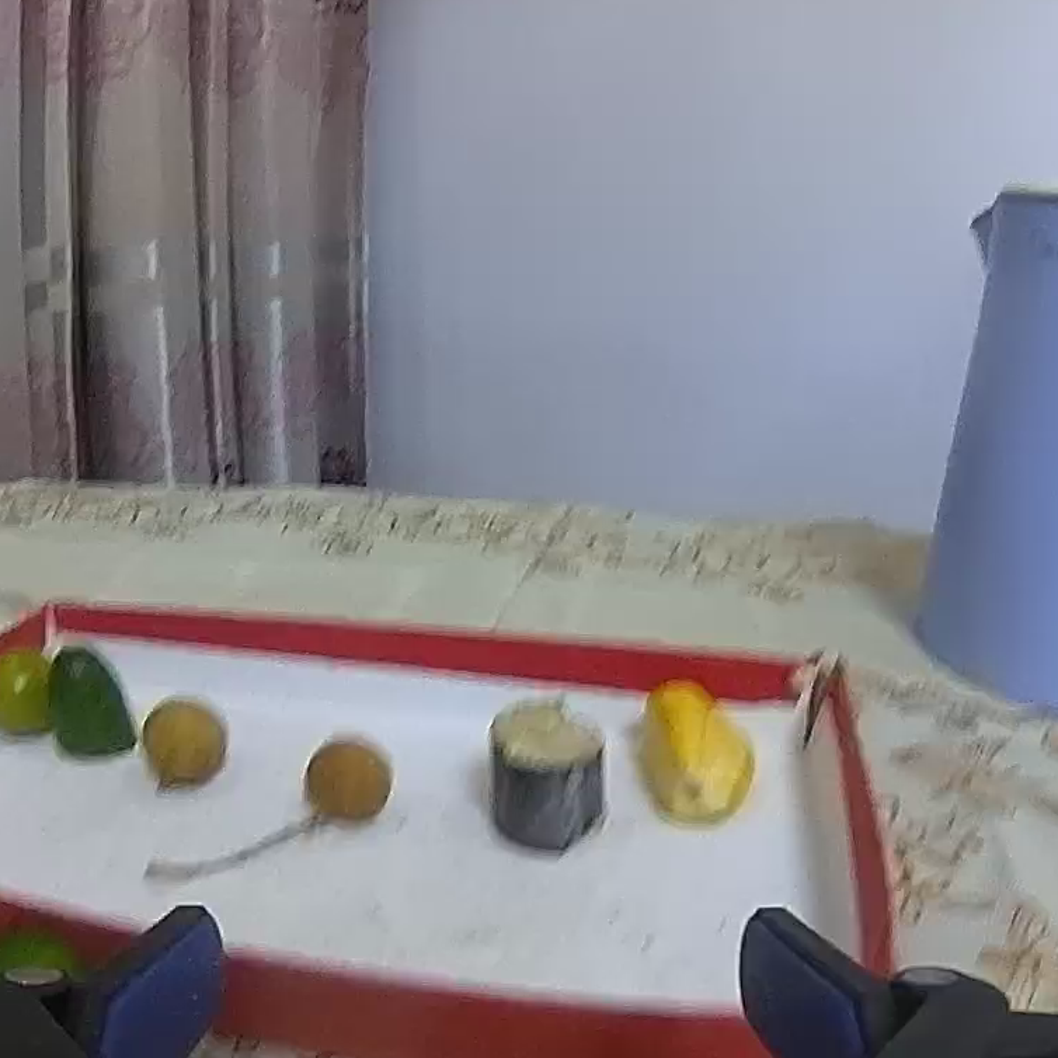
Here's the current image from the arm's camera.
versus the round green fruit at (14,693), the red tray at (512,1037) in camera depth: closer
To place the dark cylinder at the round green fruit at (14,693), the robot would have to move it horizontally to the left in the image.
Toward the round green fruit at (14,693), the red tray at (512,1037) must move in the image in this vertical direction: up.
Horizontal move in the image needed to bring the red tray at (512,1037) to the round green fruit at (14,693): left.
